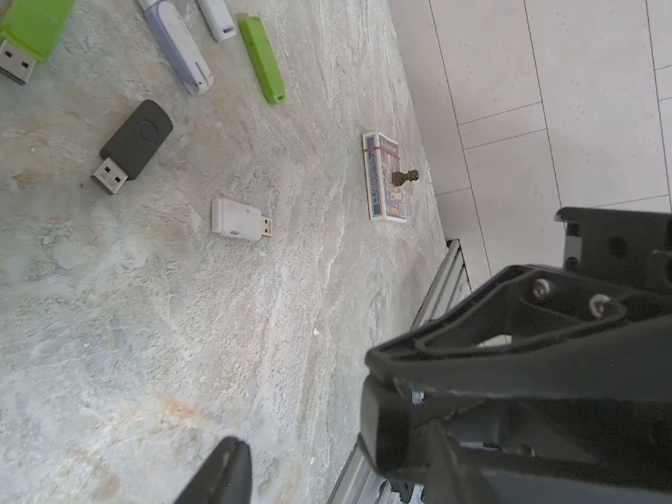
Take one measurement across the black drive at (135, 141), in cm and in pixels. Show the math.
Real size ≈ 4.7 cm
Edges: (101, 184), (162, 110)
Size in the image = √((162 − 101)² + (184 − 110)²) = 96 px
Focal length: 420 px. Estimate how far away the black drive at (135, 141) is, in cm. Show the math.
Distance = focal length × real size / size in the image = 420 × 4.7 / 96 = 20.6 cm
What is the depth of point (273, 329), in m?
0.272
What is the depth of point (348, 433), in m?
0.328
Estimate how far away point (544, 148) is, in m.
0.606
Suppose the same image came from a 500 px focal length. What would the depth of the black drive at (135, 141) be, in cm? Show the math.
Distance = focal length × real size / size in the image = 500 × 4.7 / 96 = 24.5 cm
